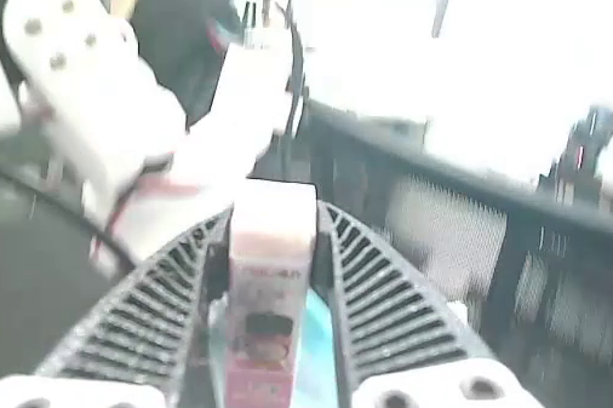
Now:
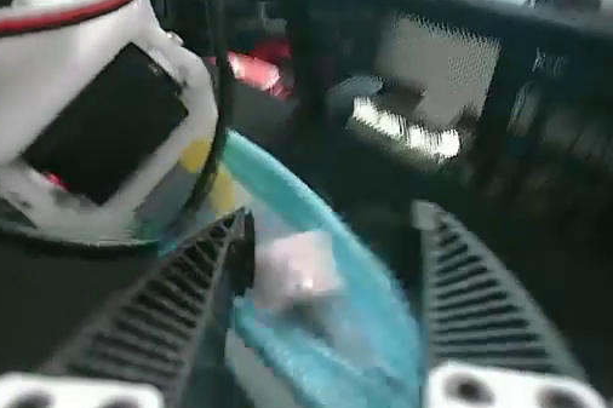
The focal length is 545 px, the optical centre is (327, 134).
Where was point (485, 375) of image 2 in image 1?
on the gripper
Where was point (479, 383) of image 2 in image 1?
on the gripper
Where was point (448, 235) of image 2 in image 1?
on the gripper
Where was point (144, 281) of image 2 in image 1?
on the gripper
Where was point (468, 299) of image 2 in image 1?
on the gripper
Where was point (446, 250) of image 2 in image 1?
on the gripper
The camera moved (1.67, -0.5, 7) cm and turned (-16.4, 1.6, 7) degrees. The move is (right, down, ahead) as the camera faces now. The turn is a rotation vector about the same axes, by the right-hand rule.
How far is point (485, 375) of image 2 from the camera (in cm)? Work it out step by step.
In image 1: it moves with the camera, so can't triangulate
Estimated depth ≈ 7.6 cm
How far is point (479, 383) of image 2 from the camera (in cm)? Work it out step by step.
In image 1: it moves with the camera, so can't triangulate
Estimated depth ≈ 7.6 cm
